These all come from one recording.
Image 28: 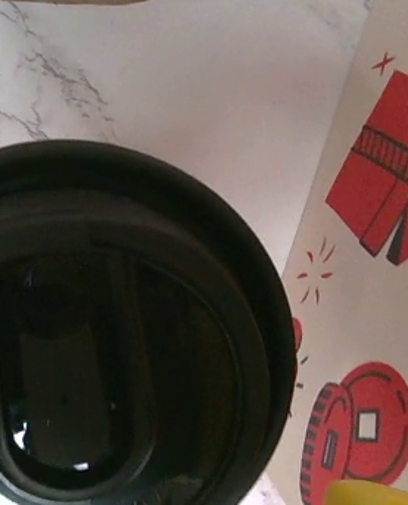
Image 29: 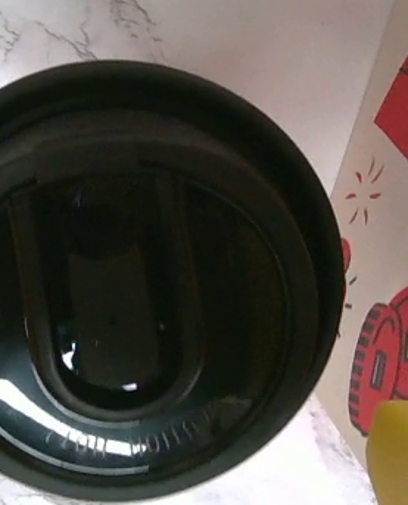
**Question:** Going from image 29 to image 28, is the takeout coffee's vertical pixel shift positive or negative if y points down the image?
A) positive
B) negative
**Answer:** A

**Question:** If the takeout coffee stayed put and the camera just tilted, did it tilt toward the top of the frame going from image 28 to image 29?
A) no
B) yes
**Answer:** A

